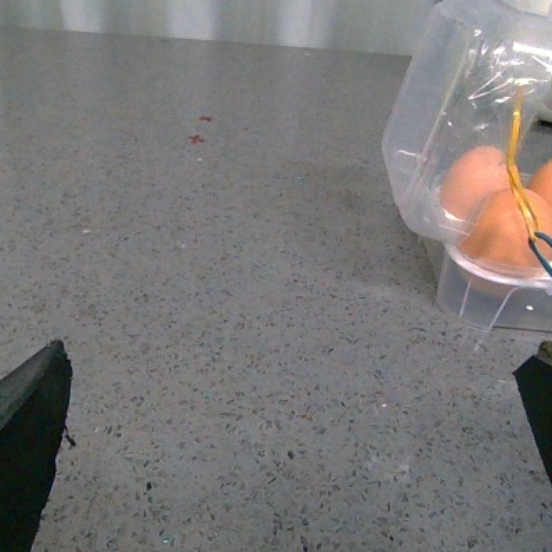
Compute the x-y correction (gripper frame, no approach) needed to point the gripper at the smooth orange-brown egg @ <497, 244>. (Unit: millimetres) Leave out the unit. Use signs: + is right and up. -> [103, -52]
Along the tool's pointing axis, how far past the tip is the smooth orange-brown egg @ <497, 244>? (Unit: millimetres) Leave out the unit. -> 133
